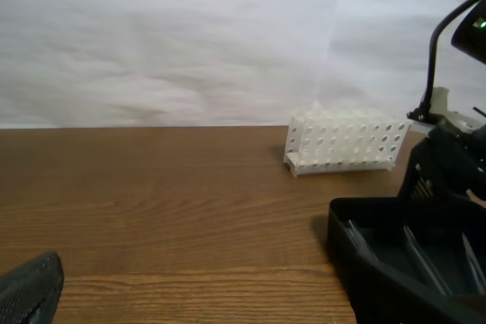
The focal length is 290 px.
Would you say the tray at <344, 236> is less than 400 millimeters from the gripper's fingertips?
yes
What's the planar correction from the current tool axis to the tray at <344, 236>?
right 142 millimeters; down 127 millimeters
